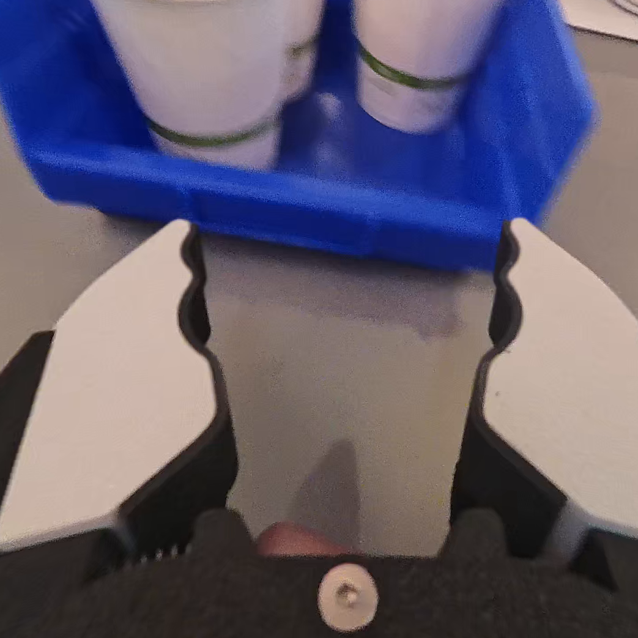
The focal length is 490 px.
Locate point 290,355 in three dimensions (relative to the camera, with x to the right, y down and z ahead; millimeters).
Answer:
(-11, 13, 215)

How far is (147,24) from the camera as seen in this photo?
17.0 cm

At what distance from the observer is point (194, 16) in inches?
6.47

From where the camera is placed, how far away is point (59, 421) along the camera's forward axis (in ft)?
0.252

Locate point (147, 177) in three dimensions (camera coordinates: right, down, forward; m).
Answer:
(-0.067, -0.059, 0.196)

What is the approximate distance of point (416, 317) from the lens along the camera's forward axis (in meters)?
0.228

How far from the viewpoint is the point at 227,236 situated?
0.245m

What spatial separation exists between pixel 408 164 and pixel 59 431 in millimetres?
249

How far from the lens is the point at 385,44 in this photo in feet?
0.822

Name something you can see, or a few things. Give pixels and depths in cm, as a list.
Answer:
- blue bin (340,208): 19.4 cm

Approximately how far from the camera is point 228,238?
24.5cm

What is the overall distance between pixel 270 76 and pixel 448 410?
0.530ft

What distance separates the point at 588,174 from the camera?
29.0 centimetres
